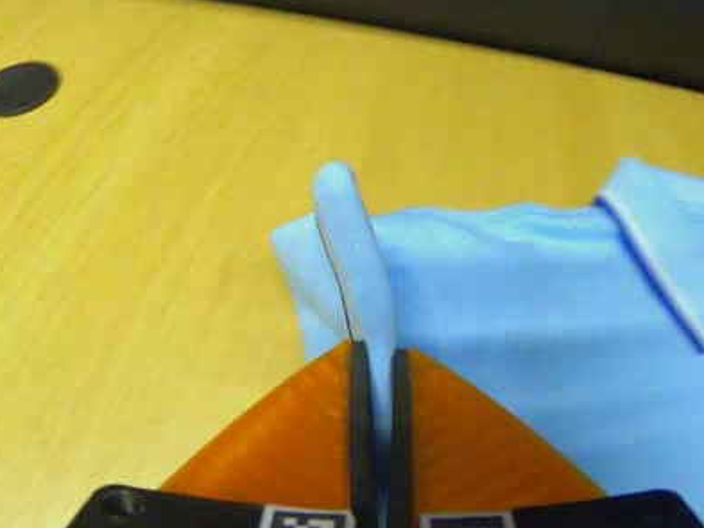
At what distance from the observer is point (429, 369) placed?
0.14 m

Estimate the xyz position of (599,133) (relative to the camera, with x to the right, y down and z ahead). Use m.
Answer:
(0.132, -0.074, 0.277)

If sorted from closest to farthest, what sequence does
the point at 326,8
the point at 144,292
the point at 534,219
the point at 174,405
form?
the point at 174,405 → the point at 144,292 → the point at 534,219 → the point at 326,8

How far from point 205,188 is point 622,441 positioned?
0.659ft

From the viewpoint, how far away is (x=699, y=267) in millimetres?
220

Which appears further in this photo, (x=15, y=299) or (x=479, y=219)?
(x=479, y=219)

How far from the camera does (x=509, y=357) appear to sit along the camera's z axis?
206 millimetres

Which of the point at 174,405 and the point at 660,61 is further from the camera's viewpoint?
the point at 660,61

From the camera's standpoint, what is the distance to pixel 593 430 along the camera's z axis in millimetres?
188

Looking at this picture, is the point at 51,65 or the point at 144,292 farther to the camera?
the point at 51,65

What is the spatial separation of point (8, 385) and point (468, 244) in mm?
189

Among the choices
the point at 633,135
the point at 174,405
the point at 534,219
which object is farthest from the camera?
the point at 633,135

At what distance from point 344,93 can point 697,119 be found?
21.3cm

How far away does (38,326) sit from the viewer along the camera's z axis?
19.1cm

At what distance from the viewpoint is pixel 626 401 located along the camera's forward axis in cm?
19.4

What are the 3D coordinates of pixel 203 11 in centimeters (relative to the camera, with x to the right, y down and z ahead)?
(-9.7, -17.4, 31.8)

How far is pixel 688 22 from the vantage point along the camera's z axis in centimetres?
26.8

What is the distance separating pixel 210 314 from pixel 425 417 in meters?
0.11

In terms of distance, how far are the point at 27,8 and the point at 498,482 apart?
40.5 centimetres

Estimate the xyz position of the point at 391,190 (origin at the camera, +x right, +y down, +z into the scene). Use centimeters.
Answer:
(1.7, -3.6, 24.4)

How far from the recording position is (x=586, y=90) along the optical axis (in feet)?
0.98

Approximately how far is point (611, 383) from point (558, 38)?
231 millimetres

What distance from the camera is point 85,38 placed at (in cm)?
29.5
